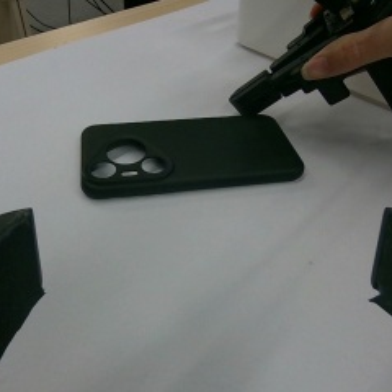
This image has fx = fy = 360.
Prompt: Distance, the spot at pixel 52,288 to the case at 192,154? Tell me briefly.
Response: About 13.7 centimetres apart.

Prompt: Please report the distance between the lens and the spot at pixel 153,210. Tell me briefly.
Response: Depth: 24.2 centimetres.

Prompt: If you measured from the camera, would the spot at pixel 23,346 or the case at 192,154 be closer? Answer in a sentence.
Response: Pretty sure it's the spot at pixel 23,346.

